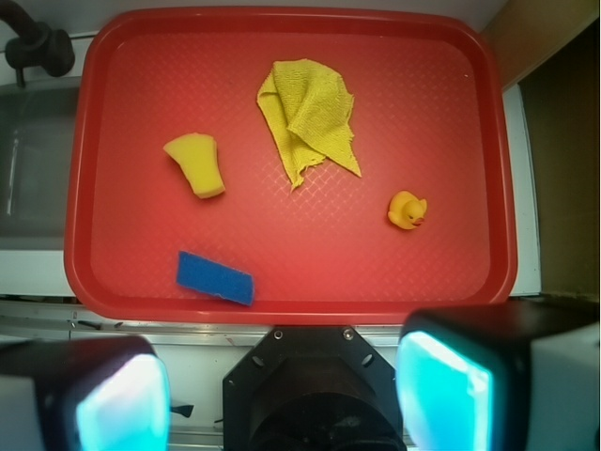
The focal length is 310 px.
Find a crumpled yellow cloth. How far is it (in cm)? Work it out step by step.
Position in the image: (311, 114)
Edge pixels: (297, 60), (317, 164)
Span in the image = sqrt((317 - 297)^2 + (164 - 60)^2) = 106 px
Physical span ≈ 9.4 cm
Depth = focal length * physical span / span in the image = 310 * 9.4 / 106 = 27.5 cm
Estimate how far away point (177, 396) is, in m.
0.272
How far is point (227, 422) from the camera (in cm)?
25.1
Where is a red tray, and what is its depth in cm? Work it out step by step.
Position in the image: (451, 114)
Edge pixels: (71, 164), (509, 168)
Span in the image = sqrt((509 - 71)^2 + (168 - 164)^2) = 438 px
Physical span ≈ 40.9 cm
Depth = focal length * physical span / span in the image = 310 * 40.9 / 438 = 28.9 cm
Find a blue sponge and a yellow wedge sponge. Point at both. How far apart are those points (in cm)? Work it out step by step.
Blue sponge: pixel (216, 276), depth ≈ 26.3 cm
Yellow wedge sponge: pixel (198, 162), depth ≈ 25.4 cm
Gap in the image plane ≈ 9.6 cm
Depth gap = 26.3 - 25.4 = 0.9 cm
Straight-line distance = sqrt(gap in the image plane^2 + depth gap^2) = sqrt(9.6^2 + 0.9^2) = 9.6 cm
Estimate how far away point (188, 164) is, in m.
0.253
